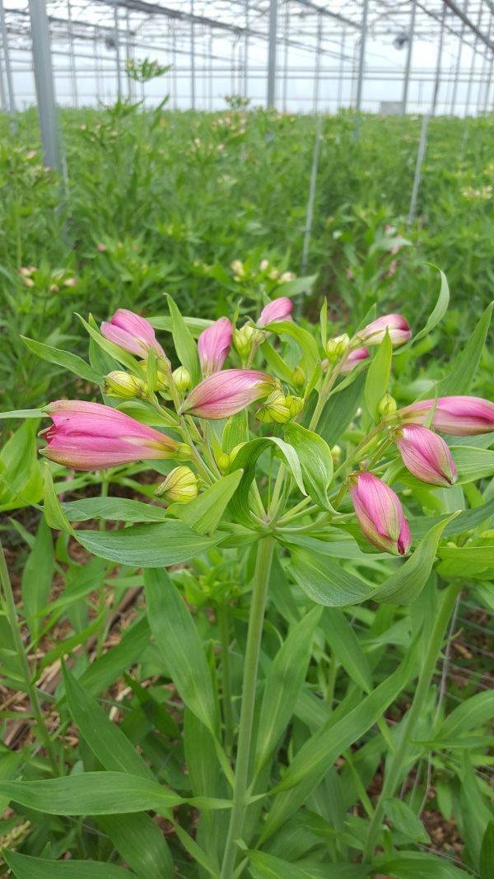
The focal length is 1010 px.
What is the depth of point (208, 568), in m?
0.557
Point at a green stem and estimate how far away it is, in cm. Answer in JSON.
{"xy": [412, 719], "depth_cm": 48.3}
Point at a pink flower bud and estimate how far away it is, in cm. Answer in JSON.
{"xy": [100, 437], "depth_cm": 34.8}
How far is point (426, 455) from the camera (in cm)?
34.4
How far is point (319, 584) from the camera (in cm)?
36.0
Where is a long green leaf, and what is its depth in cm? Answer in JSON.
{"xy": [333, 746], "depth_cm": 45.4}
